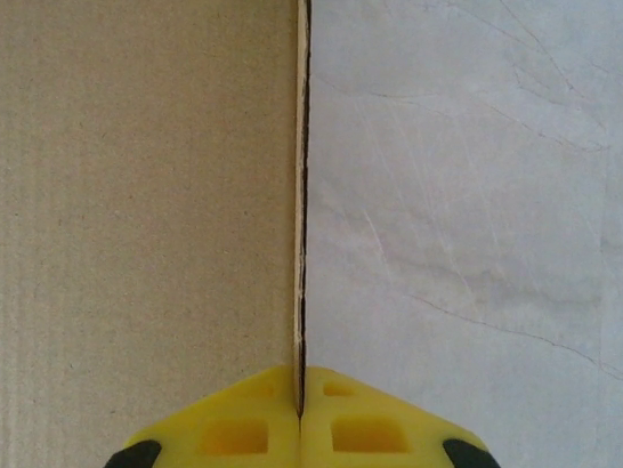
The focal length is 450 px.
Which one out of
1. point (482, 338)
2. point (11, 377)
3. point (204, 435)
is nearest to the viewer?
point (204, 435)

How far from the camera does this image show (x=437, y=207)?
16.2cm

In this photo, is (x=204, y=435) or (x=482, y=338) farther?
(x=482, y=338)

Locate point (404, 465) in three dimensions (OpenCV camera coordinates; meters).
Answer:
(0.012, 0.030, 0.060)

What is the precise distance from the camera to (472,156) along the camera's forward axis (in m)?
0.165

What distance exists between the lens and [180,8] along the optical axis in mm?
139

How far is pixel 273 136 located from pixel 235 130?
0.012m

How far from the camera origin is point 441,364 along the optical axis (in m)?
0.162

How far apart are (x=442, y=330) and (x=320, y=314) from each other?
4.6 centimetres

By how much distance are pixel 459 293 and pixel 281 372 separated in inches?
3.82

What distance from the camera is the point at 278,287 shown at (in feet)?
0.482

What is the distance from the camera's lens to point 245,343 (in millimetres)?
145

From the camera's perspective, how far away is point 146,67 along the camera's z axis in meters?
0.136

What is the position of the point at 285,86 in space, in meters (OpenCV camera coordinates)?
(-0.009, -0.049, 0.147)

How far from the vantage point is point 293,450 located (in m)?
0.062

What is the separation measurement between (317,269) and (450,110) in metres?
0.075

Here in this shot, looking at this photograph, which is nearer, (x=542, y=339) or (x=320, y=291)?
(x=320, y=291)

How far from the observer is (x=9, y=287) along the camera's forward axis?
0.128 metres

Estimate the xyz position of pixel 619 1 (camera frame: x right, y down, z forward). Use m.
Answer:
(0.123, -0.093, 0.181)

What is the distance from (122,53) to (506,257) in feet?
0.490

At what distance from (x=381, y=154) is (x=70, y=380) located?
0.404 ft

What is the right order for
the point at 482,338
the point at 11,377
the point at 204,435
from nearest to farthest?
the point at 204,435
the point at 11,377
the point at 482,338
